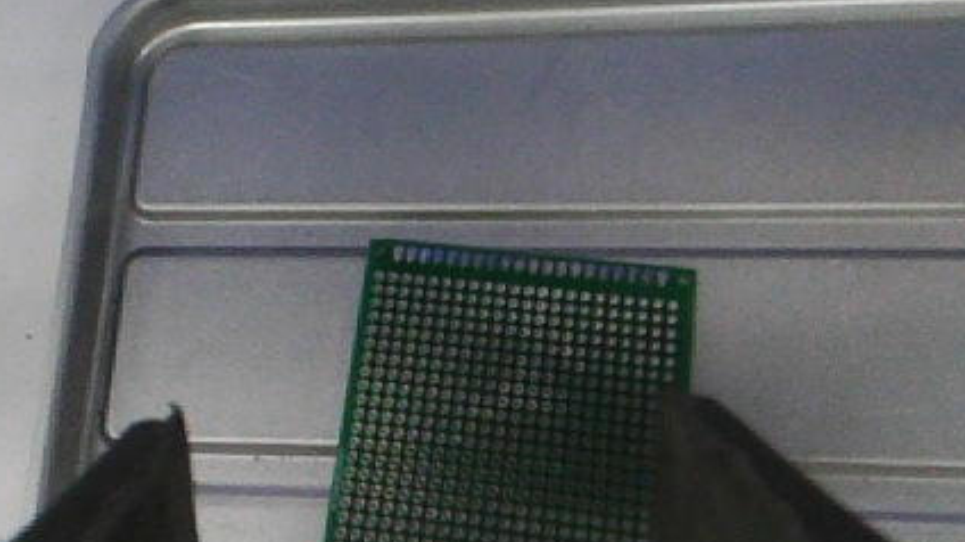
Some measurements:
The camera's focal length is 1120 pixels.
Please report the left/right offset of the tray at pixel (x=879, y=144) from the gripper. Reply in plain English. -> With respect to the gripper tips, the lateral displacement of the tray at pixel (x=879, y=144) is 8.4 cm to the right.
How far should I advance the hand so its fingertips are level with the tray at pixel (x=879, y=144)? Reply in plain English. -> The remaining forward travel before the fingers are even with the tray at pixel (x=879, y=144) is 9.8 cm.
